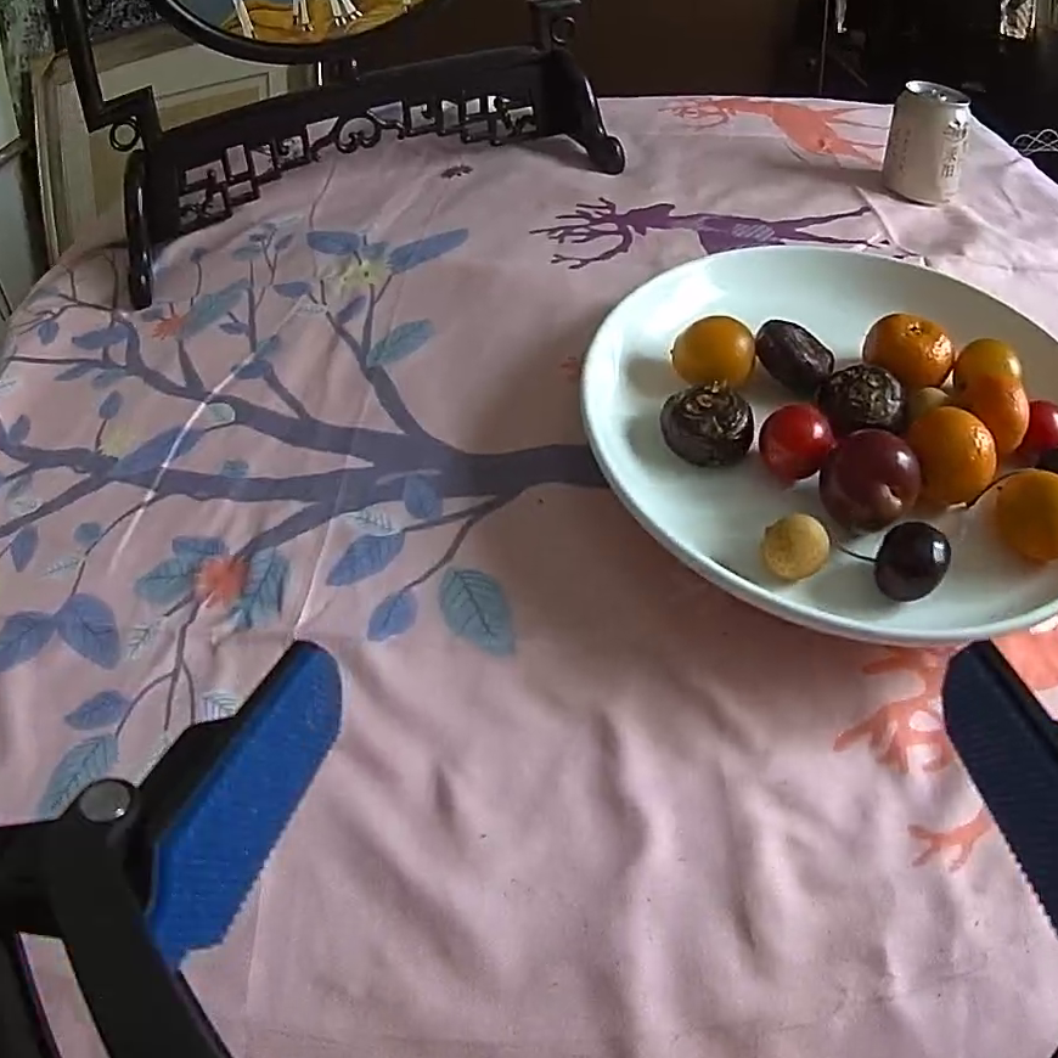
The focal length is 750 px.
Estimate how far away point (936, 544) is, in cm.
25.6
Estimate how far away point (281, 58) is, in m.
0.45
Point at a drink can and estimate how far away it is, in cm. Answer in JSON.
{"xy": [932, 142], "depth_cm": 51.5}
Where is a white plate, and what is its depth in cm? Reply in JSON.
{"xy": [640, 343], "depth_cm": 35.7}
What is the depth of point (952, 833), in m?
0.20
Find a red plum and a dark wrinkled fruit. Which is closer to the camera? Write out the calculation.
Red plum: pixel (871, 479), depth ≈ 27.2 cm
Dark wrinkled fruit: pixel (707, 425), depth ≈ 30.6 cm
Comparison: 27.2 < 30.6
Answer: red plum
